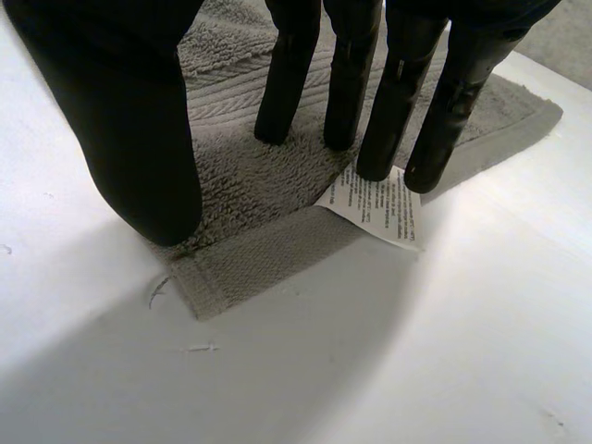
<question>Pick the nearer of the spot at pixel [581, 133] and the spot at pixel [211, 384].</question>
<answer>The spot at pixel [211, 384]</answer>
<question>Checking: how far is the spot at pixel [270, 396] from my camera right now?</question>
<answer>0.098 meters</answer>
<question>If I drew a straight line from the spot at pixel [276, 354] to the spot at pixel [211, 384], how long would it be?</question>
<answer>0.020 meters</answer>
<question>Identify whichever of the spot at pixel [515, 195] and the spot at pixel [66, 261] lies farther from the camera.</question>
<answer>The spot at pixel [515, 195]</answer>
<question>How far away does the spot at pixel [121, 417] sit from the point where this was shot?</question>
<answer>0.086 meters</answer>
